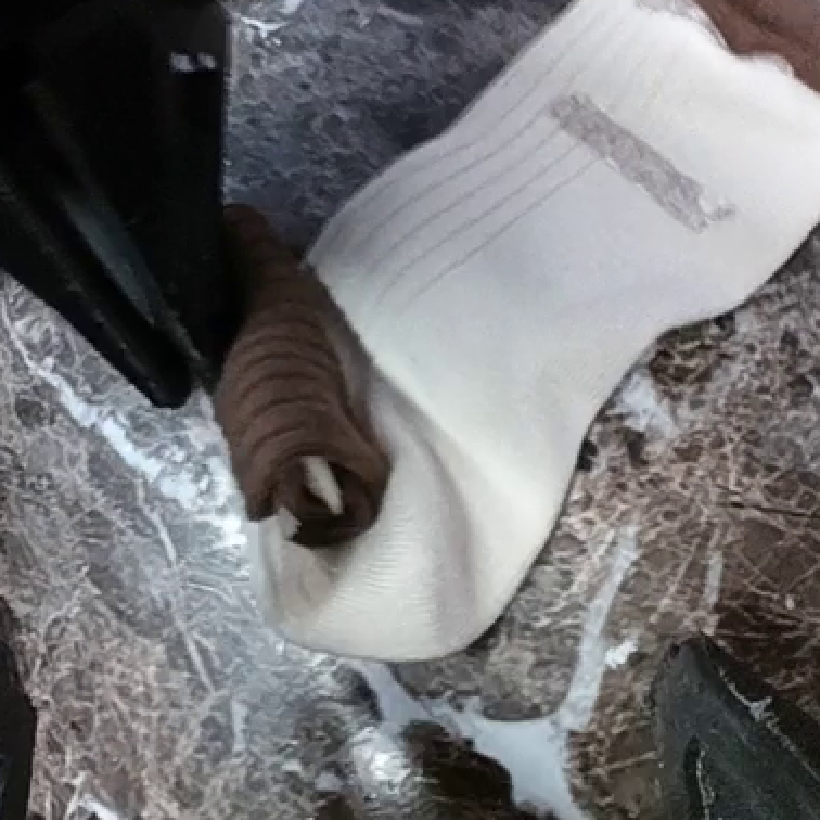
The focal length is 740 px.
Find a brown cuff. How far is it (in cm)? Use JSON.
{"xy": [283, 404], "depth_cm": 12.7}
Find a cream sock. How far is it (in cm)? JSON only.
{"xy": [654, 155], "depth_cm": 14.1}
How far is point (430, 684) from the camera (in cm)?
12.1
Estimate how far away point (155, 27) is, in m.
0.103
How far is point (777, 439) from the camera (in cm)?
11.3
